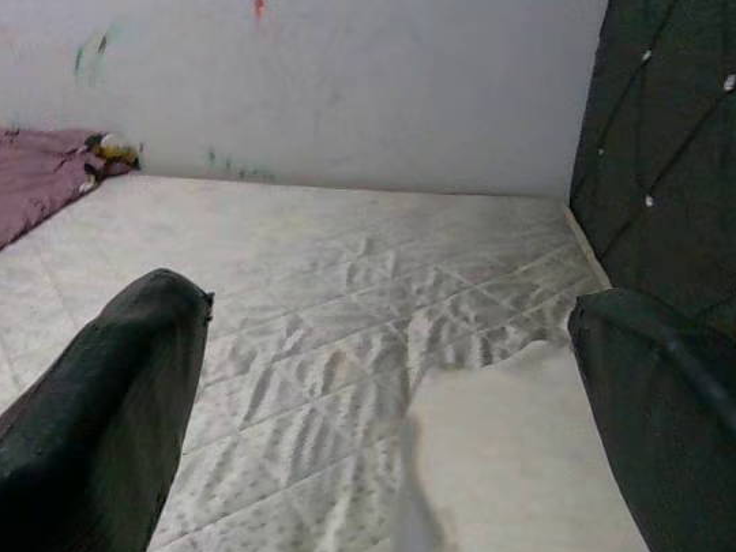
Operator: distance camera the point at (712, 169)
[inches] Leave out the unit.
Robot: 25.3
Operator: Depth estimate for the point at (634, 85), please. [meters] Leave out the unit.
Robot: 0.897
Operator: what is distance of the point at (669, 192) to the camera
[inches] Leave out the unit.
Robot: 29.1
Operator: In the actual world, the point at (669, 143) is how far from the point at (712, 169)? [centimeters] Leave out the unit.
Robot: 12.3
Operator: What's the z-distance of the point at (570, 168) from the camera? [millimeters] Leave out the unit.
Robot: 1215
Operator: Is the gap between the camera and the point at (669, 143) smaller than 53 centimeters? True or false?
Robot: false
